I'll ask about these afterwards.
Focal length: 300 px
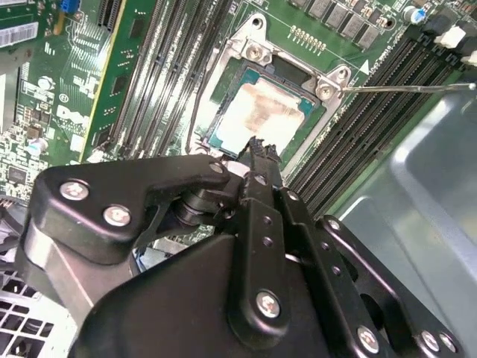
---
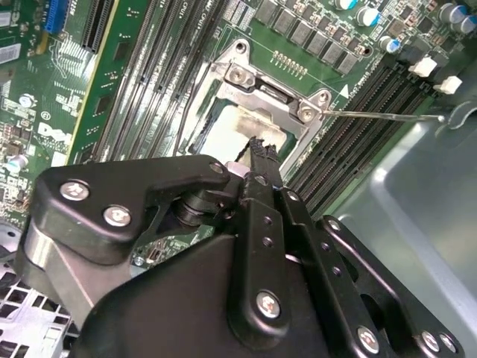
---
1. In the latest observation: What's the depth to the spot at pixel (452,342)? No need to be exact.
about 0.08m
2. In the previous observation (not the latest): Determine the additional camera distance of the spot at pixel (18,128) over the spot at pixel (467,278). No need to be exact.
about 0.05m
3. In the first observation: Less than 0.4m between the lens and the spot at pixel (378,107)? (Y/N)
Y
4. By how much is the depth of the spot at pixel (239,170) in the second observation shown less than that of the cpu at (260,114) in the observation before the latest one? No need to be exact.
0.04m
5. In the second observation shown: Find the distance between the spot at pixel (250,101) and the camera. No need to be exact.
about 0.17m
